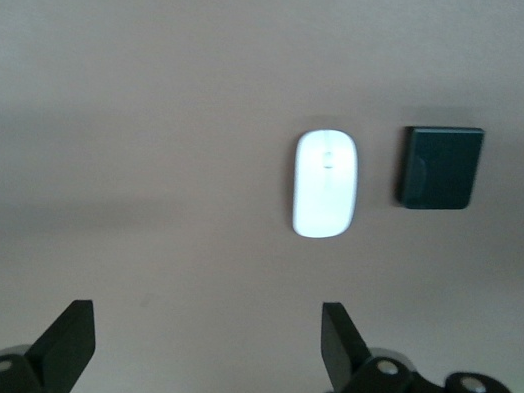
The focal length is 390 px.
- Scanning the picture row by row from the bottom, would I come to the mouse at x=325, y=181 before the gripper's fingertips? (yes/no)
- No
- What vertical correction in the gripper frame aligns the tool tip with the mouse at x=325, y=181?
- Up: 39 mm
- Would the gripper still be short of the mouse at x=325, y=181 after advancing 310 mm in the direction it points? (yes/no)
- No
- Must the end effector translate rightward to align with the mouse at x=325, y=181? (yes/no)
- Yes
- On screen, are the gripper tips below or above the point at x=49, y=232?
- Below
